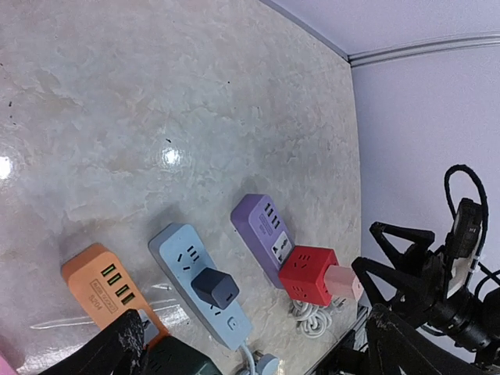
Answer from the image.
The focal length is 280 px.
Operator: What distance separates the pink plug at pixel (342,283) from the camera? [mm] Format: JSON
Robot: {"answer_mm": 311}
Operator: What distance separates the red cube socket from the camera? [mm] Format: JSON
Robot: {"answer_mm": 340}
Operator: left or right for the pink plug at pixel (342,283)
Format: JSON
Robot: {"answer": "right"}
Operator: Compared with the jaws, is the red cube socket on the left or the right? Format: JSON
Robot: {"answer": "right"}
